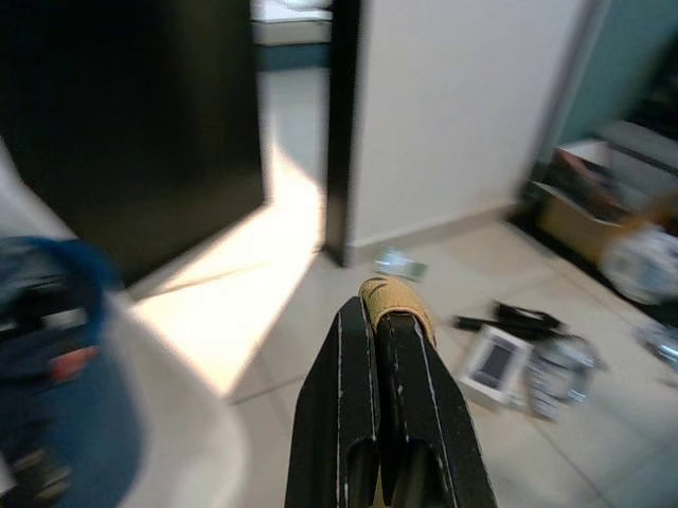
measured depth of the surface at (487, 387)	102.9 cm
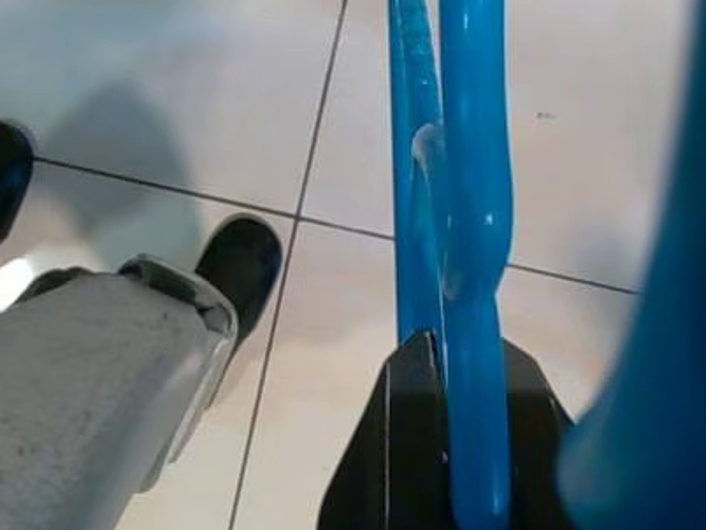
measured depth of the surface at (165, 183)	65.3 cm
